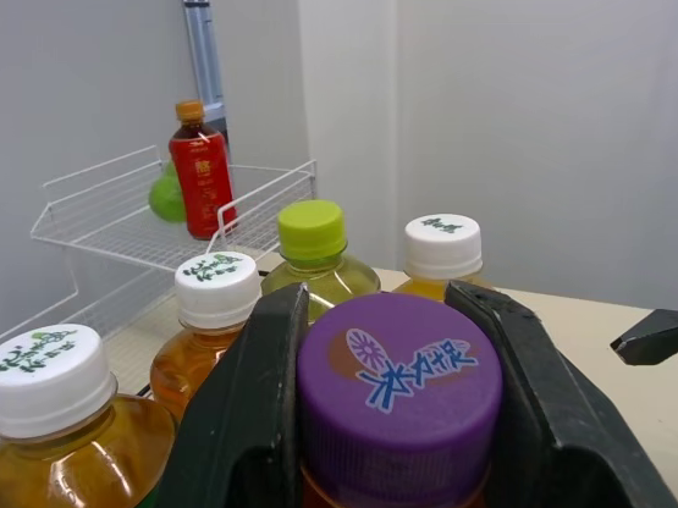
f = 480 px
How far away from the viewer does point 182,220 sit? about 57cm
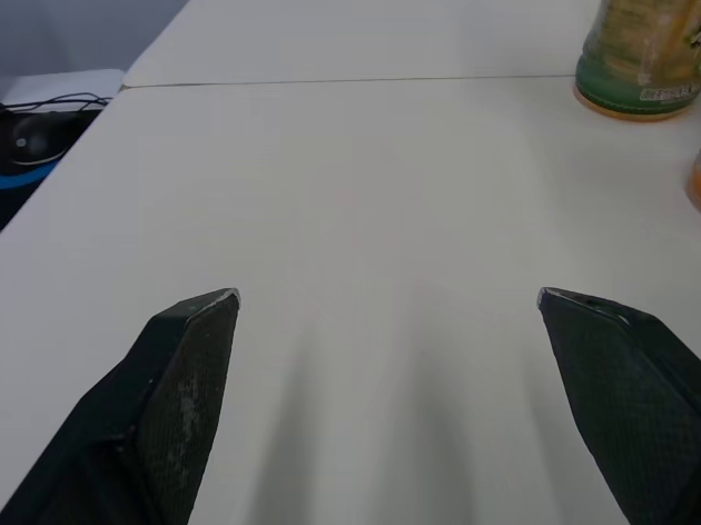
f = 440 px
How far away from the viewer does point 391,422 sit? about 14cm
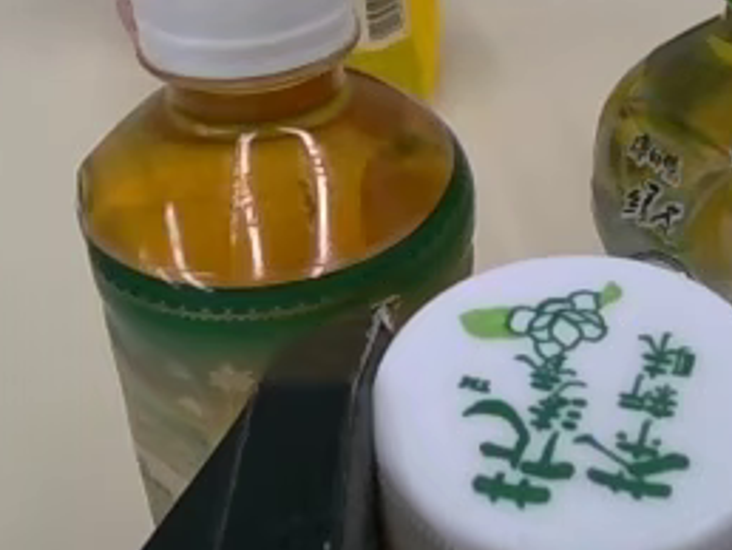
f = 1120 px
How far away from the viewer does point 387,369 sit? about 8cm
